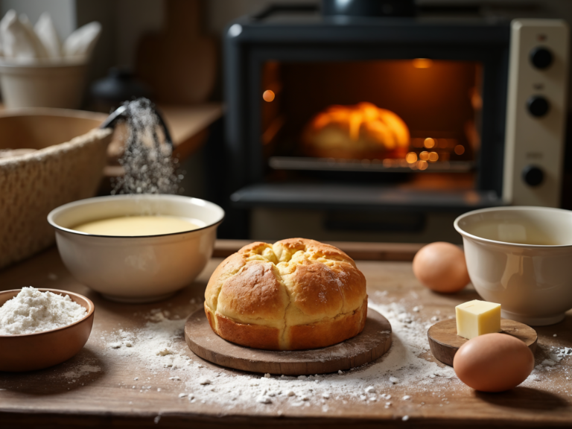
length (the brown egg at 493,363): 2.2 inches
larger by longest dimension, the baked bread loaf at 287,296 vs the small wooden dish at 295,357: the small wooden dish
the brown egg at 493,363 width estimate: 1.6 inches
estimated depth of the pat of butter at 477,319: 28.2 inches
